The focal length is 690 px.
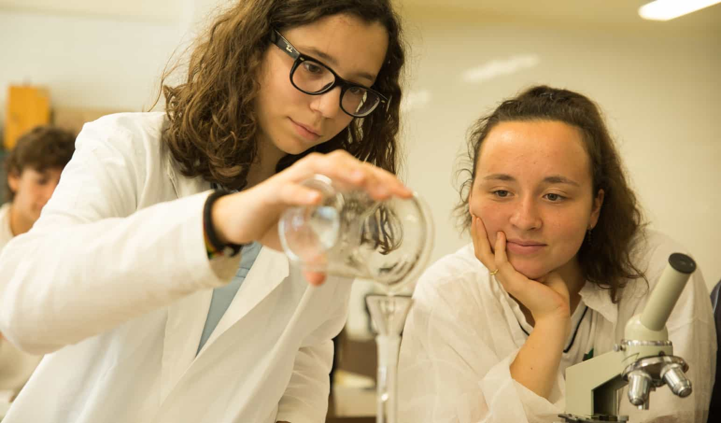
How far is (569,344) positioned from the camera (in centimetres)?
157

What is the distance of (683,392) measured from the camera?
984 mm

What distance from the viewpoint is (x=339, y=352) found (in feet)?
10.6

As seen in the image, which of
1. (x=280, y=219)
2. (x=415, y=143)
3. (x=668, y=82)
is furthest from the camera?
(x=415, y=143)

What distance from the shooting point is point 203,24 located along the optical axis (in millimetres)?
1628

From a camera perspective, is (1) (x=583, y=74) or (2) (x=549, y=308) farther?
(1) (x=583, y=74)

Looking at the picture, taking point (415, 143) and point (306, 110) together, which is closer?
point (306, 110)

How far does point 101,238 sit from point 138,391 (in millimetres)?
493

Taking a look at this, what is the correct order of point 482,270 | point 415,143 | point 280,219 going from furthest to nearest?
point 415,143 → point 482,270 → point 280,219

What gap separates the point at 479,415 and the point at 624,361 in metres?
0.39

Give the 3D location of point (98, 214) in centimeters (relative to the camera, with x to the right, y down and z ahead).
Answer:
(-39, 0, 104)

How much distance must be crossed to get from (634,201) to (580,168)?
31cm

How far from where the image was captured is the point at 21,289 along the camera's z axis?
0.88 m

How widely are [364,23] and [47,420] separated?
0.93 meters

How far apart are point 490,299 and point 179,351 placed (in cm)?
73

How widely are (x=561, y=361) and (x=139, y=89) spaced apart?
591cm

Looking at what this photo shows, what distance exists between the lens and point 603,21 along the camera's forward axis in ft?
14.0

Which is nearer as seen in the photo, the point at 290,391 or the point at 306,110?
the point at 306,110

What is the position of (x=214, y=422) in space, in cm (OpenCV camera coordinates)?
(-29, 41, 135)

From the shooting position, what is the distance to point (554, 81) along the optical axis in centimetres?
462

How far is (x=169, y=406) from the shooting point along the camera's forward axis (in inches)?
50.3

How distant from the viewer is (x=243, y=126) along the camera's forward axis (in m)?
1.32

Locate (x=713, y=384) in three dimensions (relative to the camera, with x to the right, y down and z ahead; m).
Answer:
(0.84, 0.41, 1.65)
